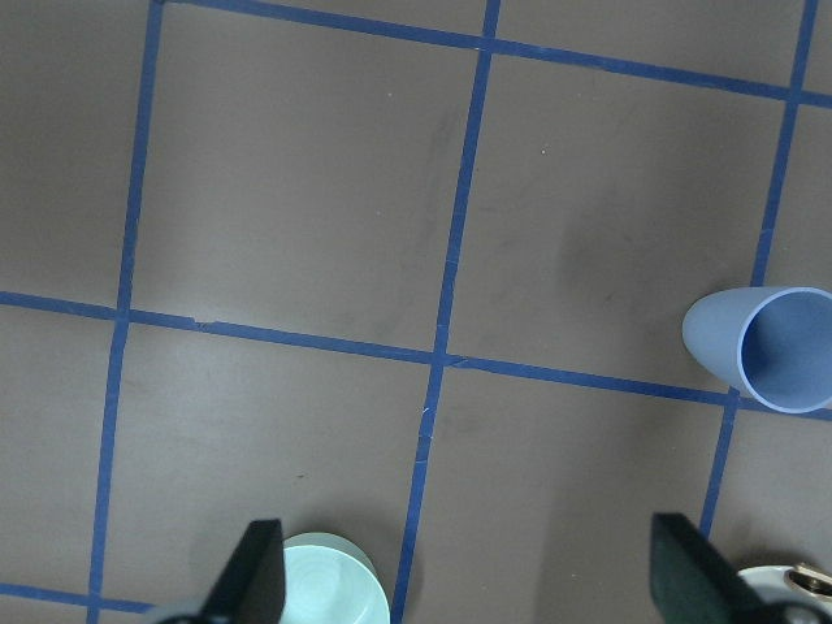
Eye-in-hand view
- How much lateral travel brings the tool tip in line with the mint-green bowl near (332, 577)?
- left 8.3 centimeters
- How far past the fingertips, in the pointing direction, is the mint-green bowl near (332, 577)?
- 31.1 centimeters
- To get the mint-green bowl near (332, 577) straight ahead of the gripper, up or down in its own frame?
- down
